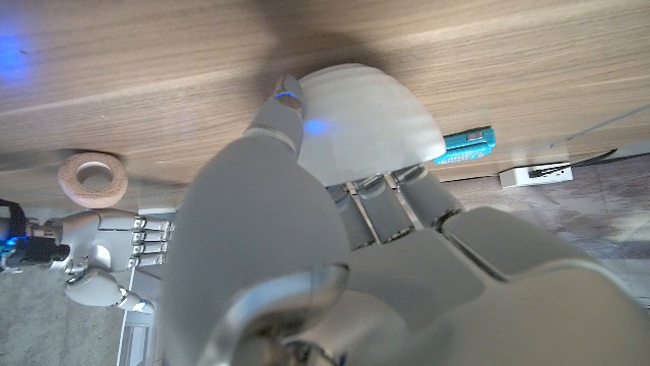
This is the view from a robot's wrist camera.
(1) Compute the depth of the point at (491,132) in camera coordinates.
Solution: About 305mm from the camera.
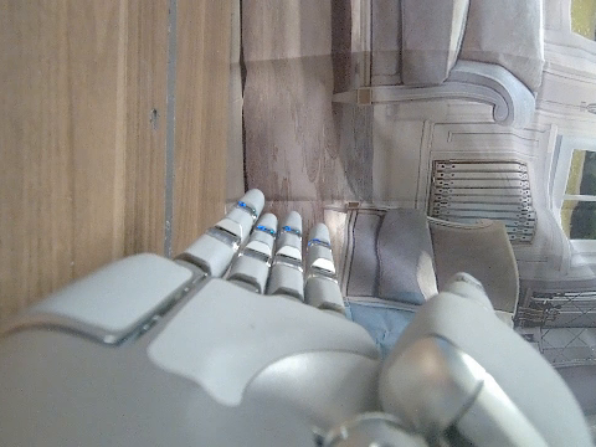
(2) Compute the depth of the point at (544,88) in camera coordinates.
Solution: About 452mm from the camera.
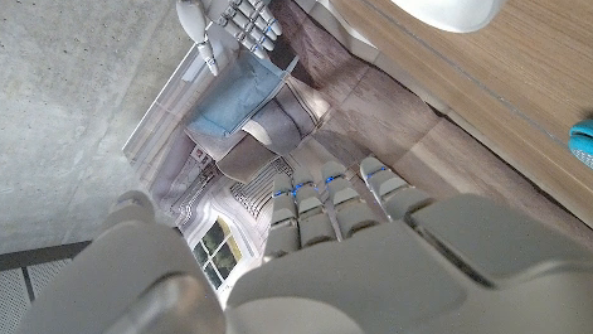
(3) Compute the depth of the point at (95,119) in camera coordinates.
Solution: About 1017mm from the camera.
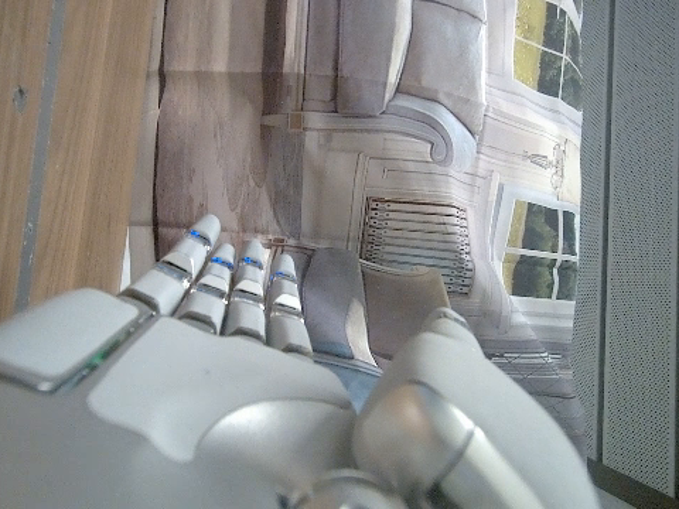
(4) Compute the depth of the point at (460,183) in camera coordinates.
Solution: About 558mm from the camera.
